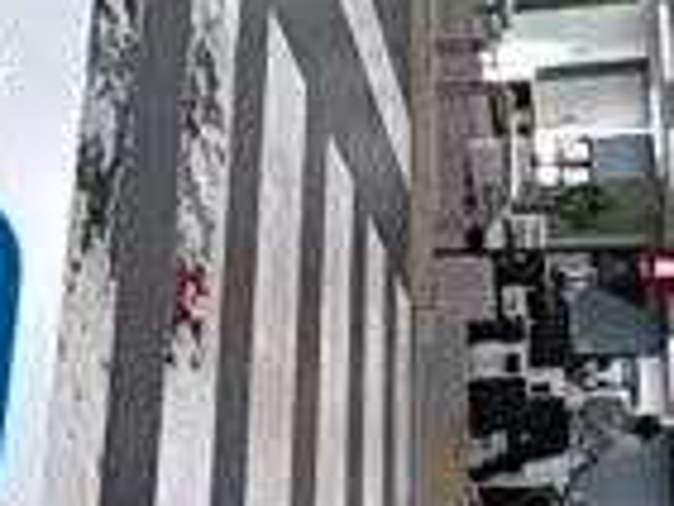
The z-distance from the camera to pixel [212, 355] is 315.6 cm.
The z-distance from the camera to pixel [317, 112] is 460.2 cm.
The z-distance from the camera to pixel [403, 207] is 648.3 cm.
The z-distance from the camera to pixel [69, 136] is 71.0 cm.
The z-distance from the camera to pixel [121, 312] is 256.3 cm.
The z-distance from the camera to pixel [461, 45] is 713.0 cm.
